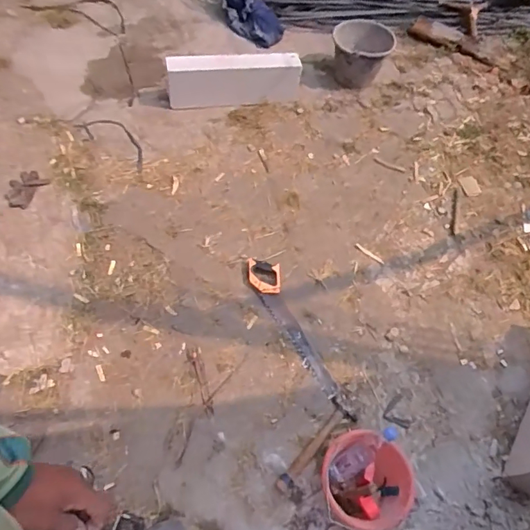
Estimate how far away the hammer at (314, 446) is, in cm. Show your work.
Opposite edges: (339, 410), (278, 492)
Physical size across the view ≈ 30.5 cm
Size in the image = √((339 - 278)² + (492 - 410)²) = 102 px
Focal length ≈ 450 px
Depth = focal length · physical size / size in the image = 450 · 30.5 / 102 = 134.6 cm
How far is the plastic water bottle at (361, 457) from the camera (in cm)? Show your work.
Opposite edges: (329, 479), (396, 428)
Physical size across the view ≈ 23.2 cm
Size in the image = √((396 - 329)² + (479 - 428)²) = 84 px
Depth = focal length · physical size / size in the image = 450 · 23.2 / 84 = 124.3 cm
